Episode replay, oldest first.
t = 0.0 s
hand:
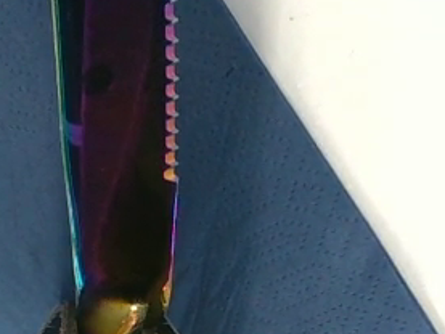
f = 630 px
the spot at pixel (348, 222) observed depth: 13 cm.
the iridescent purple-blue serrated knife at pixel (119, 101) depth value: 11 cm.
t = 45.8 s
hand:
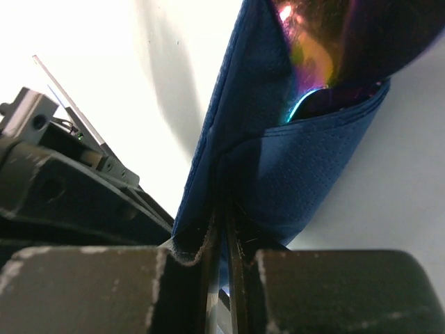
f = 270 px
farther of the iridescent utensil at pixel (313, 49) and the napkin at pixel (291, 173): The napkin.
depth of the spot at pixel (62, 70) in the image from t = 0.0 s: 12 cm.
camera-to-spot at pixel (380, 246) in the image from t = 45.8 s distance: 8 cm.
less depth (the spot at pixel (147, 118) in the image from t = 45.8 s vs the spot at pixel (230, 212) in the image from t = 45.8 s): The spot at pixel (230, 212) in the image from t = 45.8 s.
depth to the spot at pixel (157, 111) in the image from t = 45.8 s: 18 cm.
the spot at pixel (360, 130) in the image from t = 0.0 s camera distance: 13 cm.
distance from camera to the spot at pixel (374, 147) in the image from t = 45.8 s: 7 cm.
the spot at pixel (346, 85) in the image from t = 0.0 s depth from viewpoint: 12 cm.
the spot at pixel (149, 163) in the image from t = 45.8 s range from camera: 28 cm.
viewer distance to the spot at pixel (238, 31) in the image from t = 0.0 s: 12 cm.
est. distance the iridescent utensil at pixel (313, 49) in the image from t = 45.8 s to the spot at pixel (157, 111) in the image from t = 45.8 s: 13 cm.
